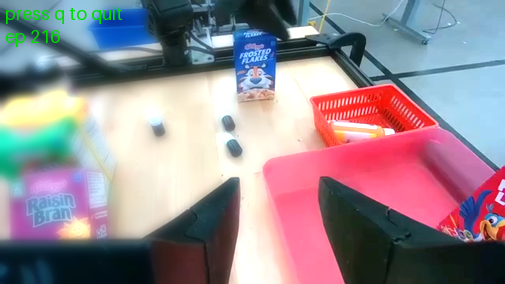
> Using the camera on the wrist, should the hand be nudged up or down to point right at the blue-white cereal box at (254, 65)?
up
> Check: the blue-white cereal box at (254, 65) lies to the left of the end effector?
Yes
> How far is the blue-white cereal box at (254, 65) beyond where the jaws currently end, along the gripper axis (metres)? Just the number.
0.368
